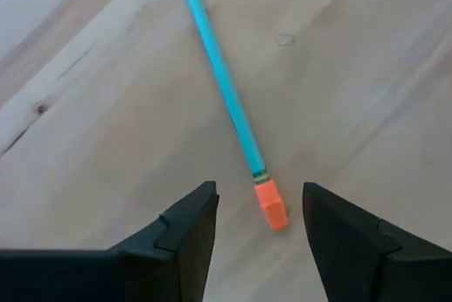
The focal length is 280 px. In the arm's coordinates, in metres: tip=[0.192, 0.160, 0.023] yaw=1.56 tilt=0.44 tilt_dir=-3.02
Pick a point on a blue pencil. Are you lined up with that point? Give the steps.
Blue pencil: pixel (273, 206)
Spot straight below the gripper: (263, 190)
Gap right in the image ≈ 0.004 m
Gap up in the image ≈ -0.008 m
Image right, in the arm's axes = (cos(yaw), sin(yaw)) = (cos(1.56), sin(1.56)) = (0.011, 1.000)
Image up, in the arm's axes = (-sin(yaw), cos(yaw)) = (-1.000, 0.011)
Move = gap right × image right + gap up × image up = 0.004 × (0.011, 1.000) + (-0.008) × (-1.000, 0.011) = (0.008, 0.004) m
New position = tip + move = (0.192, 0.160) + (0.008, 0.004) = (0.200, 0.164) m
Distance to move = √(0.008² + 0.004²) = 0.009 m
Lined up (within 0.02 m)? 0.009 < 0.02, so yes
